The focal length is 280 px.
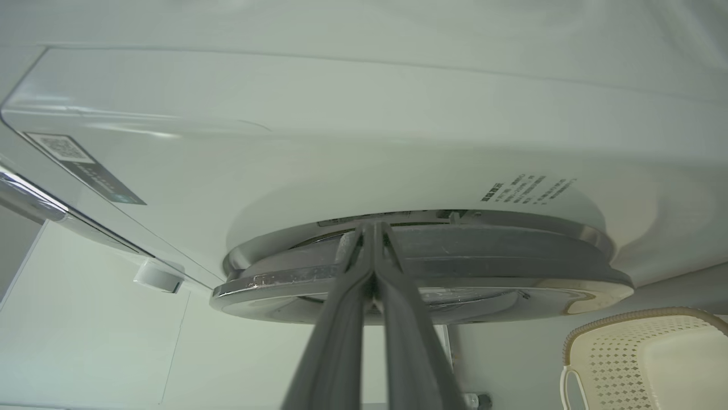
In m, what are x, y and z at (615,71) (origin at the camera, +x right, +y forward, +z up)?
(0.160, 0.170, 0.083)

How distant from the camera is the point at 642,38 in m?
0.198

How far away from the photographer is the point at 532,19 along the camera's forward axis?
0.175m

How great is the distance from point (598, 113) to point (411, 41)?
109 mm

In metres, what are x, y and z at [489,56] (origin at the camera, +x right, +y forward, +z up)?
(0.069, 0.150, 0.079)

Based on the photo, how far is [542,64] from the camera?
157 mm

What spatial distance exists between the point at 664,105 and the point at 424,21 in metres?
0.162

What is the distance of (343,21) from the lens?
0.454ft

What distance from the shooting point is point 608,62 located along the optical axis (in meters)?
0.173

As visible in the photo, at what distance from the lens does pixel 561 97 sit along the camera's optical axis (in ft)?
0.482

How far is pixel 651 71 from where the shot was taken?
18.0cm

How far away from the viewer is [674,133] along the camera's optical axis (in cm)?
15.6

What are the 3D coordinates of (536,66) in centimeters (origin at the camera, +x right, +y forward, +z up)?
(9.8, 15.5, 7.6)

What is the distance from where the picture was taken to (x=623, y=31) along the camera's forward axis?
7.74 inches
